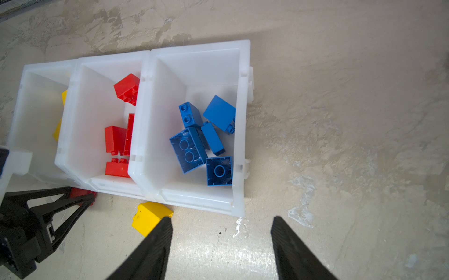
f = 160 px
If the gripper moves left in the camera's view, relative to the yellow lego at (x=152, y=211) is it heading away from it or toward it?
Toward it
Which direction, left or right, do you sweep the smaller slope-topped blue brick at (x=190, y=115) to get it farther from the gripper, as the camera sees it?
Left
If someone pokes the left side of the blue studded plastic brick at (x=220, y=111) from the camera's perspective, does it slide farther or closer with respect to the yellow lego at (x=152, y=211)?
Farther
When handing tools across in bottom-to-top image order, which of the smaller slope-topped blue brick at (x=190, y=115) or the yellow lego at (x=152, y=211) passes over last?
The smaller slope-topped blue brick
